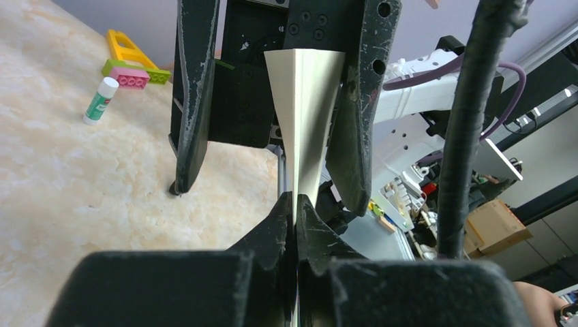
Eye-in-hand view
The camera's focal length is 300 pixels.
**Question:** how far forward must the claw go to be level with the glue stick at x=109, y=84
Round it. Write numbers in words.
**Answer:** twenty-six centimetres

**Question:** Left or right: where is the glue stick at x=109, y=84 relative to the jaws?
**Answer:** left

